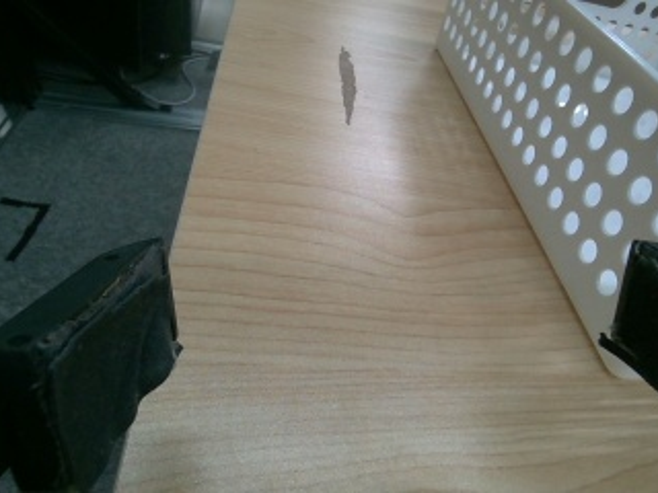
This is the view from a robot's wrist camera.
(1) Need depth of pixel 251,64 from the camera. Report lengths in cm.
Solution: About 25.6 cm
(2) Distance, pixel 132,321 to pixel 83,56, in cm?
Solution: About 130.9 cm
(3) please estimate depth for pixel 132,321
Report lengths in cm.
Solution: About 7.5 cm
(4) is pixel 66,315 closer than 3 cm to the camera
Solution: No
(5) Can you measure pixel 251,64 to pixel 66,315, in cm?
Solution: About 22.5 cm
